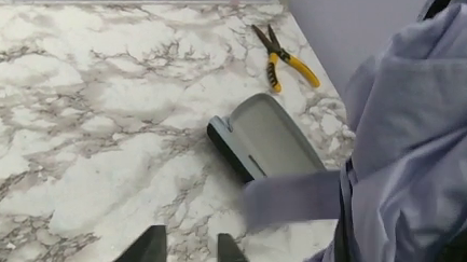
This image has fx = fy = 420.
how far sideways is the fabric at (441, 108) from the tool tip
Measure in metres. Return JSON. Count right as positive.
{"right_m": 0.058}
